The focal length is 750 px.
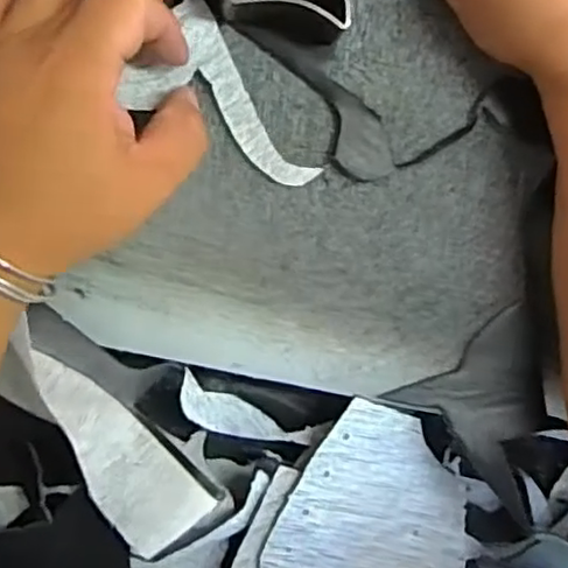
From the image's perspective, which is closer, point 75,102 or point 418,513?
point 75,102

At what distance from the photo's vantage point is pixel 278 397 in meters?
0.378

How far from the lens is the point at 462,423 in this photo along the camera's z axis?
343 millimetres

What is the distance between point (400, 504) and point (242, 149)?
18.8 cm

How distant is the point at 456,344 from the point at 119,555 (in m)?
0.180

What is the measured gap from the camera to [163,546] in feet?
1.076

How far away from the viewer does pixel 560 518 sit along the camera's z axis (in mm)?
391

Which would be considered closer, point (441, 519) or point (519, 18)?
point (519, 18)

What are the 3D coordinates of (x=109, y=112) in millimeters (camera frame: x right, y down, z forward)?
(-64, -63, 278)

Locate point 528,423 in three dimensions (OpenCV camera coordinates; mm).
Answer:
(118, 67, 352)

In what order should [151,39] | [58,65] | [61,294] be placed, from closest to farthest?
[58,65] → [151,39] → [61,294]

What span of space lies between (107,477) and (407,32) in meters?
0.240

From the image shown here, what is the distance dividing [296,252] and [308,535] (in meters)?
0.135

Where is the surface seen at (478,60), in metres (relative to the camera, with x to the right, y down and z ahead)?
(0.091, -0.105, 0.343)

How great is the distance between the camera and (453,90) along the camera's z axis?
1.127 ft

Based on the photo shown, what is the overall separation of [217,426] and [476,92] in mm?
199

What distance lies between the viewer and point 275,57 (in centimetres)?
33.6

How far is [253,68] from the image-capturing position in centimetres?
33.5

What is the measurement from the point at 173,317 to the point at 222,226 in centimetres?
4.6

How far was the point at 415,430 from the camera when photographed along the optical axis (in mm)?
364

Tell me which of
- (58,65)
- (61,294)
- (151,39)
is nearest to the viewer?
(58,65)

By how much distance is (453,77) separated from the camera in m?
0.343

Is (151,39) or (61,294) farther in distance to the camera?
(61,294)
